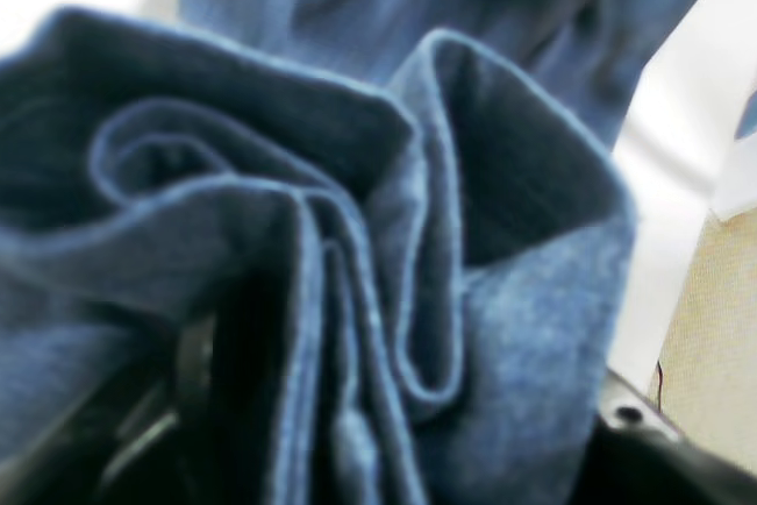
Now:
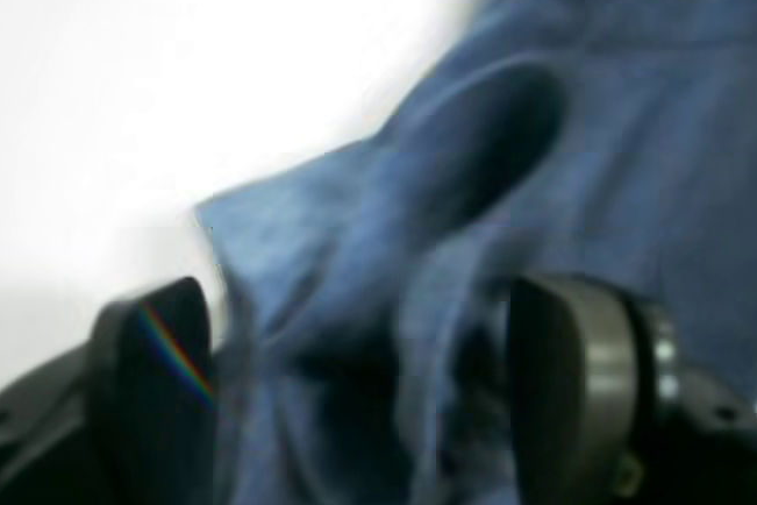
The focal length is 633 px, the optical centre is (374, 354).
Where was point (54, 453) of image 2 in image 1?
on the gripper
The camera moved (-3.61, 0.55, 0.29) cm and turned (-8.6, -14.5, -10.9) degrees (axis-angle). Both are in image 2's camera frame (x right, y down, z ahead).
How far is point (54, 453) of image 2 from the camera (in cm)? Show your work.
Same point in image 1: it moves with the camera, so can't triangulate
Estimated depth ≈ 7.6 cm
